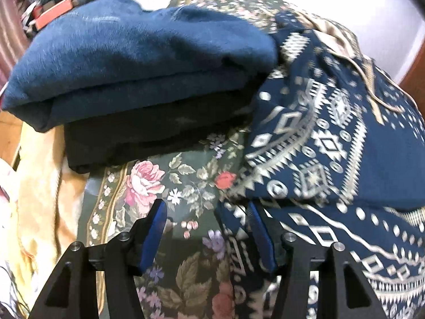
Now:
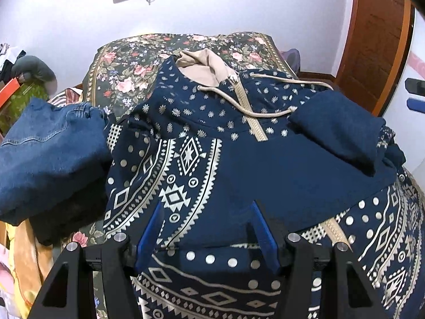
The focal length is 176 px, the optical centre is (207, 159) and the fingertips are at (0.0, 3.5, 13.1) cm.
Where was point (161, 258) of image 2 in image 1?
[329, 214]
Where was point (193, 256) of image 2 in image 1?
[363, 214]
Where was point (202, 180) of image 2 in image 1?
[352, 137]
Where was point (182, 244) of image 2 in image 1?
[358, 199]
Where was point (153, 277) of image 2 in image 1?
[318, 240]
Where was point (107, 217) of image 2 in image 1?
[261, 144]
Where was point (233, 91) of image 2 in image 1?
[365, 70]
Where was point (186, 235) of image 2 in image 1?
[355, 189]
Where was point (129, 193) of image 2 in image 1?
[299, 120]
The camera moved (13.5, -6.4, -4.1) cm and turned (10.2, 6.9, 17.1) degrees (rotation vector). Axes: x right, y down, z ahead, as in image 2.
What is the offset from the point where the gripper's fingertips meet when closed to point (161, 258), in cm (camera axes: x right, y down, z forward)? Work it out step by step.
Match in image 1: (329, 214)
Lens distortion: too large to triangulate
Depth ≈ 14.8 cm
Right of the camera ≈ -4.5 cm
Down from the camera ≈ 9.7 cm
From the fingertips = (right, down, depth) − fingertips = (-4.5, 9.7, 14.8) − (0.0, 3.5, 13.1) = (-4.5, 6.2, 1.7) cm
Between the fingers? no
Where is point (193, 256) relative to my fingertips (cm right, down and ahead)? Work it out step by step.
Match in image 1: (363, 214)
Lens distortion: too large to triangulate
Depth ≈ 14.3 cm
Right of the camera ≈ -1.3 cm
Down from the camera ≈ 8.9 cm
From the fingertips = (right, down, depth) − fingertips = (-1.3, 8.9, 14.3) − (0.0, 3.5, 13.1) = (-1.3, 5.4, 1.2) cm
Between the fingers? no
